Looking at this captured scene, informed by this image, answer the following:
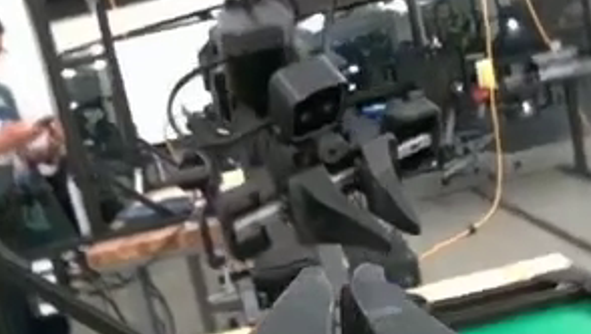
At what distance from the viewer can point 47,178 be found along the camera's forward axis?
7.626 feet

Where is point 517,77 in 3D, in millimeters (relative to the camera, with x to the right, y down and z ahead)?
(1540, -618, 4578)

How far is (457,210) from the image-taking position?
441.5 cm

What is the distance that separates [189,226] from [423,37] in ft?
11.459

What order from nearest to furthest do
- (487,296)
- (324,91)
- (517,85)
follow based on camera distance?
(324,91), (487,296), (517,85)

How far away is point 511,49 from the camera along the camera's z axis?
16.351ft

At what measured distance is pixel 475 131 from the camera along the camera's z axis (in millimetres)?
4696

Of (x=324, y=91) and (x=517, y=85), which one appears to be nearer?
(x=324, y=91)

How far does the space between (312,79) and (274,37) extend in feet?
0.161

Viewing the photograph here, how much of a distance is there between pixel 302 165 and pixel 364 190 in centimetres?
5.0

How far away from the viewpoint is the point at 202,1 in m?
5.240

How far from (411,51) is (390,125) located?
14.323 feet

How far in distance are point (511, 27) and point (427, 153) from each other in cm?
485.1

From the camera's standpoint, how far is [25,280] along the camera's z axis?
820 mm

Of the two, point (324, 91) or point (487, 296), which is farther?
point (487, 296)

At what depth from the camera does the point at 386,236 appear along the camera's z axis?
42.7cm

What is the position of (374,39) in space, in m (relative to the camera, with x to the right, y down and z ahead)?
(0.570, -0.916, 4.762)

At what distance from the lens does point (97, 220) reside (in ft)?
7.296

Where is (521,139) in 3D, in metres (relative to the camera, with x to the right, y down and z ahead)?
(1.721, -0.204, 5.010)

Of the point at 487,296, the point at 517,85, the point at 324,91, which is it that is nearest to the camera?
the point at 324,91

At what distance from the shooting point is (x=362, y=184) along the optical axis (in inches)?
19.10

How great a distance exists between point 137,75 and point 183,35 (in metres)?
0.482
